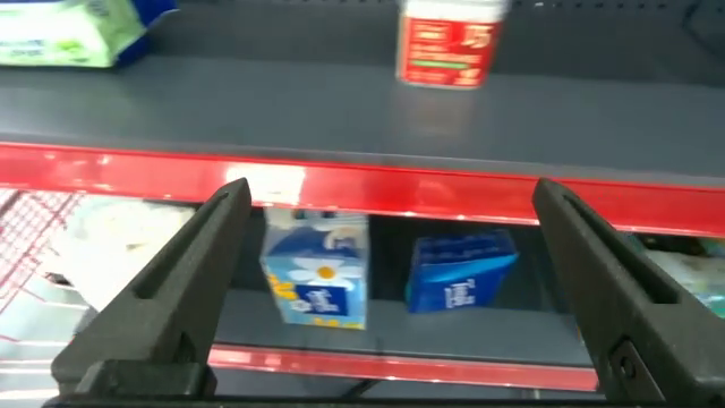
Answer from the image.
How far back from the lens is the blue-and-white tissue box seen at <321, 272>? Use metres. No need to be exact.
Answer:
0.51 m, roughly.
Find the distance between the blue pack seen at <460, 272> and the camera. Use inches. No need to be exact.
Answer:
I'd say 22 in.
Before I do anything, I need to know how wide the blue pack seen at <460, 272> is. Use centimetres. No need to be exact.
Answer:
Looks like 16 cm.
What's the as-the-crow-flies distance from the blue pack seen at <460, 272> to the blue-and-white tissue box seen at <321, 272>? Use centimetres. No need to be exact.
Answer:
Looks like 21 cm.
